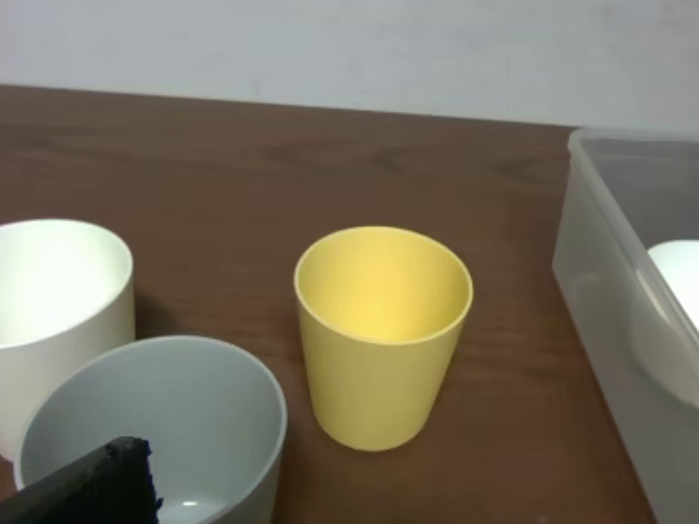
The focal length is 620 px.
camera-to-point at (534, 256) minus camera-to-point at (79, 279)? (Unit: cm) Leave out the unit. 13.6
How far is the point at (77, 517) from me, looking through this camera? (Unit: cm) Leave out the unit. 8.8
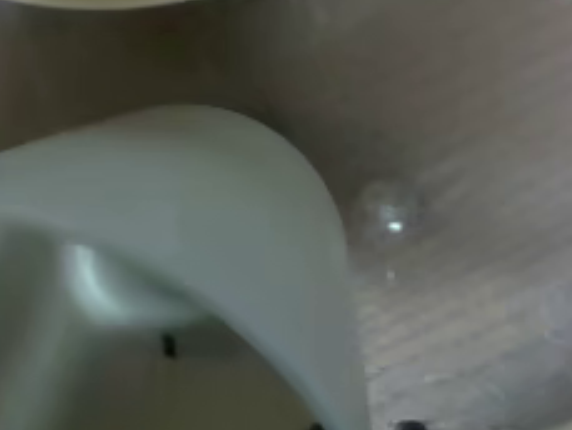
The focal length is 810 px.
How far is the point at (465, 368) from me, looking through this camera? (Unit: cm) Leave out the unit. 16.9
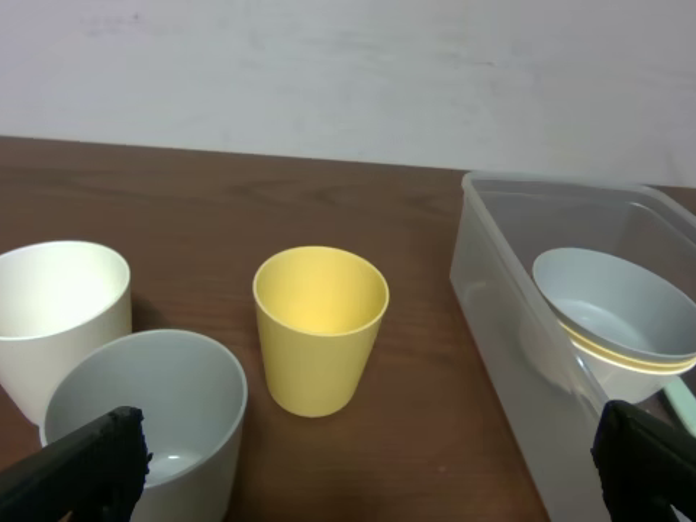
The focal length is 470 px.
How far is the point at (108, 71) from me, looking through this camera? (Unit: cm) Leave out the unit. 53.0
